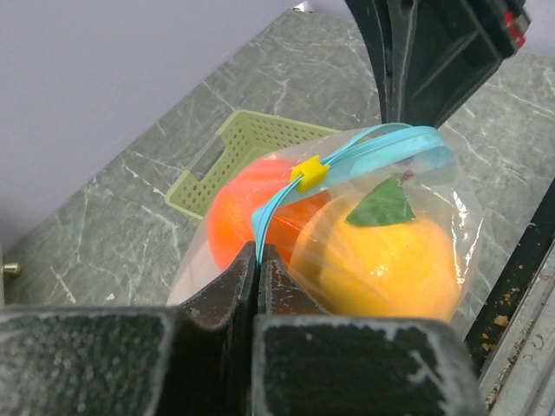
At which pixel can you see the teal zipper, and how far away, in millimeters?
[373,149], 151 millimeters

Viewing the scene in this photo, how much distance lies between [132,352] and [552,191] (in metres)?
0.591

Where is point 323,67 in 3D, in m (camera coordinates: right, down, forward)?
(0.101, -0.307, 0.724)

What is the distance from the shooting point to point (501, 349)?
0.373m

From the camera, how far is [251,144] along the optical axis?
0.623 metres

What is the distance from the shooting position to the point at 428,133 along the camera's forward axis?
163 mm

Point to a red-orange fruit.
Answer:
(247, 208)

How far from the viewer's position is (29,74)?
21.29 inches

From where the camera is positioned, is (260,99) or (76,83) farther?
(260,99)

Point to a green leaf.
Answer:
[381,206]

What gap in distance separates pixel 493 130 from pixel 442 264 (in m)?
0.507

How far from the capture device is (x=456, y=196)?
5.72 inches

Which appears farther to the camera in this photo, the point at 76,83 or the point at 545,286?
the point at 76,83

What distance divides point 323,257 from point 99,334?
4.36 inches

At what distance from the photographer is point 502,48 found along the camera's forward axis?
18.5 cm

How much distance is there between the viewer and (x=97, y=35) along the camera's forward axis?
0.589 m

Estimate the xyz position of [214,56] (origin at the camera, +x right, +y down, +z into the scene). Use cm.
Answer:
(-14.7, -36.3, 79.8)

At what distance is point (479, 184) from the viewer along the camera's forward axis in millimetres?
486

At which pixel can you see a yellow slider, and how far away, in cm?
[310,172], 13.9 cm

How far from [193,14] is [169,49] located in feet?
0.299

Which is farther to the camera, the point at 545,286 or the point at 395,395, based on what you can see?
the point at 545,286
